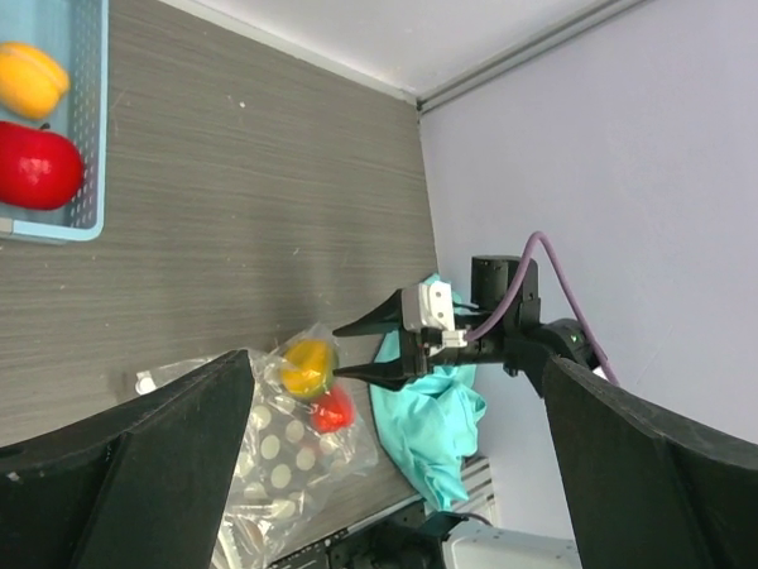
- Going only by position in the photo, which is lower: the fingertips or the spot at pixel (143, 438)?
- The spot at pixel (143, 438).
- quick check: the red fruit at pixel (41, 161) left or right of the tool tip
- Left.
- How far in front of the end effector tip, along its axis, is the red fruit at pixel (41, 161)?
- Roughly 11.1 in.
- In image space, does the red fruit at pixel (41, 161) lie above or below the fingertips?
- Above.
